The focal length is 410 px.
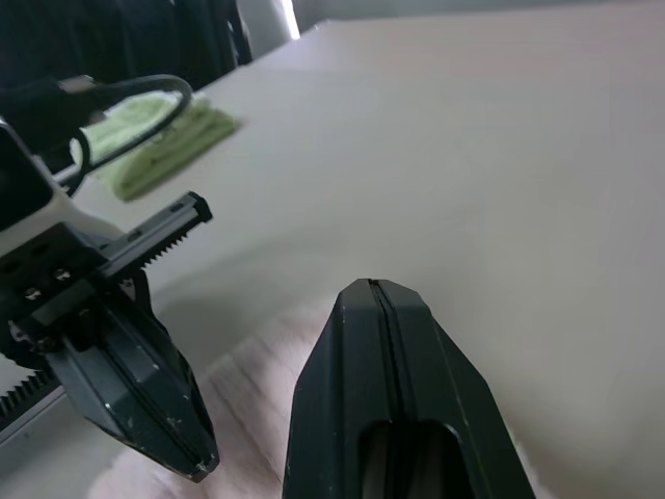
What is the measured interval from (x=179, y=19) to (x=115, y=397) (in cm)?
90.7

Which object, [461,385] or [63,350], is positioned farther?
[63,350]

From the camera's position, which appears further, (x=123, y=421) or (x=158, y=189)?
(x=158, y=189)

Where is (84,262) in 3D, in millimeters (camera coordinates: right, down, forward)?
(-85, 5, 143)

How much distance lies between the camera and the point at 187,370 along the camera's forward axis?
127 mm

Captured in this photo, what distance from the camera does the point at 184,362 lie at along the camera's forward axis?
0.130 m

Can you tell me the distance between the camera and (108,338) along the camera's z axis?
13.5 centimetres

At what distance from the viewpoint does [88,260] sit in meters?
0.144

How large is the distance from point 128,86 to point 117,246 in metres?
0.063

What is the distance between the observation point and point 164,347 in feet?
0.424

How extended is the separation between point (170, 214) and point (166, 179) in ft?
1.005

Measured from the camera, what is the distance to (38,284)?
13.8 cm

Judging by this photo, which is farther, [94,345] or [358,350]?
[94,345]

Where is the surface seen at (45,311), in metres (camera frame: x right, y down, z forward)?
(-0.094, 0.021, 0.136)

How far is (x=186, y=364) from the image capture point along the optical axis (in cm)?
12.9

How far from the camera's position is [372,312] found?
2.91 inches

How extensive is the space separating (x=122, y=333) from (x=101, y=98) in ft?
0.275
